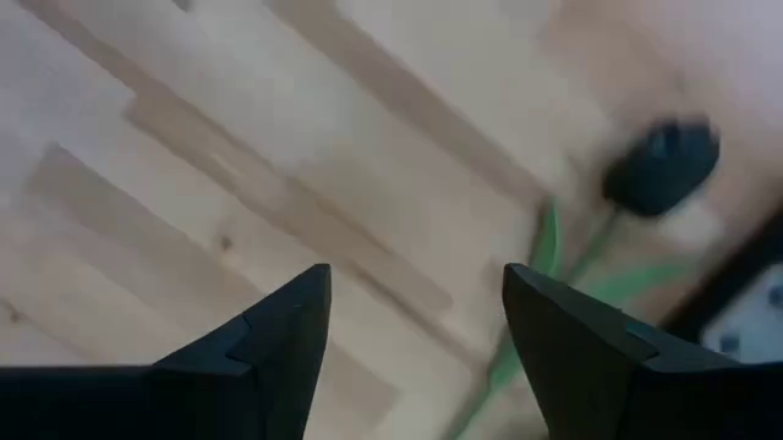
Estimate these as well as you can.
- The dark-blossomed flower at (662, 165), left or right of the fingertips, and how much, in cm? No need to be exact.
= 10 right
